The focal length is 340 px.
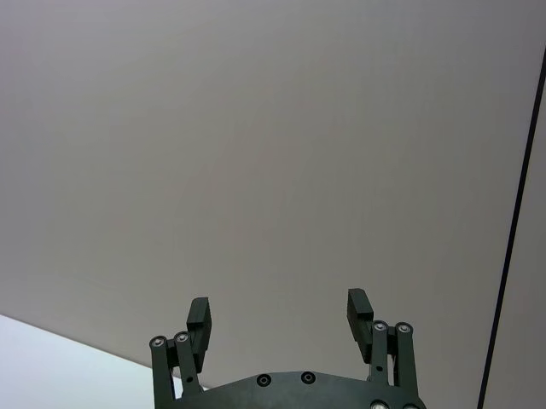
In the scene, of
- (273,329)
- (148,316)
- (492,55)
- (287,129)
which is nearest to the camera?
(492,55)

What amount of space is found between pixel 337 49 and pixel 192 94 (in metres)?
0.171

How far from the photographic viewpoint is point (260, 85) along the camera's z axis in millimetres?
360

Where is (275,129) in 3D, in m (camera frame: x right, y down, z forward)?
(0.004, -0.082, 0.362)

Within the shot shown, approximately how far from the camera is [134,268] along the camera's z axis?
0.469 metres

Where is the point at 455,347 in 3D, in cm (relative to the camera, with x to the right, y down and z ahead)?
(18.3, 14.2, 33.2)

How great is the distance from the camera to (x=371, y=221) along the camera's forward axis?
1.121 ft

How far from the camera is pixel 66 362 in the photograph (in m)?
0.455

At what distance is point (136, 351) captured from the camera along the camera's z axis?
493mm

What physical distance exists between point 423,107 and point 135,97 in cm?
33.4

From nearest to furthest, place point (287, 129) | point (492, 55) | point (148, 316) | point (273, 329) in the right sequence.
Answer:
1. point (492, 55)
2. point (287, 129)
3. point (273, 329)
4. point (148, 316)

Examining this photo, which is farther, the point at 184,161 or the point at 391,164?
the point at 184,161

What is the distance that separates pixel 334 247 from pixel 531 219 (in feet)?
0.581

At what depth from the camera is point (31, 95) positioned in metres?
0.481

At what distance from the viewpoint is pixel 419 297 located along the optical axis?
337 millimetres

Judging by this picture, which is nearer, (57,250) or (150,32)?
(150,32)

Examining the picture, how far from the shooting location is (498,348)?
0.318 meters

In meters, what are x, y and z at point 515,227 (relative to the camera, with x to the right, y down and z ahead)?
(0.217, 0.021, 0.296)

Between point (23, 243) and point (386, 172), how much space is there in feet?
1.870

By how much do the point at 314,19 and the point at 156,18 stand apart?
191 millimetres

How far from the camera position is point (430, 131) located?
0.308 meters

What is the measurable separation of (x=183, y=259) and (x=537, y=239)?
1.238ft
